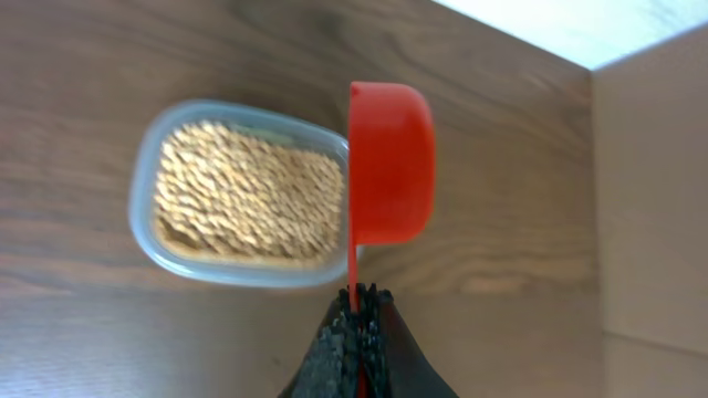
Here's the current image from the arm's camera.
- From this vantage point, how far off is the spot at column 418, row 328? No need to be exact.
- Around 39 centimeters.
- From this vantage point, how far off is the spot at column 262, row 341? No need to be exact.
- Around 31 centimeters.
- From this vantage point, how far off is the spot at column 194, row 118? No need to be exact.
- Around 24 centimeters.
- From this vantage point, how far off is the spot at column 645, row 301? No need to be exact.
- Around 50 centimeters.
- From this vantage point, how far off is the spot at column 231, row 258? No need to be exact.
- Around 25 centimeters.
